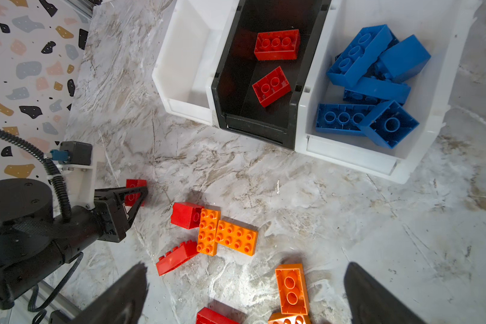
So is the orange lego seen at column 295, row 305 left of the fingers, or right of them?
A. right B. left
A
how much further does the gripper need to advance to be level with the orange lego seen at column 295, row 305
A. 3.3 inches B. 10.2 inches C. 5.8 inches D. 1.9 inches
A
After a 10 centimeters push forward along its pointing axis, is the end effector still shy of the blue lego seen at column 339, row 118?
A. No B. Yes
B
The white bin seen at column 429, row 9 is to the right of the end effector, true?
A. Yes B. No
A
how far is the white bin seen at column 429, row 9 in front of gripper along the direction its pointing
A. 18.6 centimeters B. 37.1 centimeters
A
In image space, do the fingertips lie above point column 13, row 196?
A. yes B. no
B
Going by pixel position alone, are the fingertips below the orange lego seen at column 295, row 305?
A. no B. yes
A
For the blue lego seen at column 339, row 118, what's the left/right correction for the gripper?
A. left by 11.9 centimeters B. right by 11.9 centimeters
B
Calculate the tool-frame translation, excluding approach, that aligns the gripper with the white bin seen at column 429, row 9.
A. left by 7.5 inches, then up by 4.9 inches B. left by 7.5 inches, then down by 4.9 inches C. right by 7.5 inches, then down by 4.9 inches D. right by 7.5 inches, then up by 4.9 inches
D
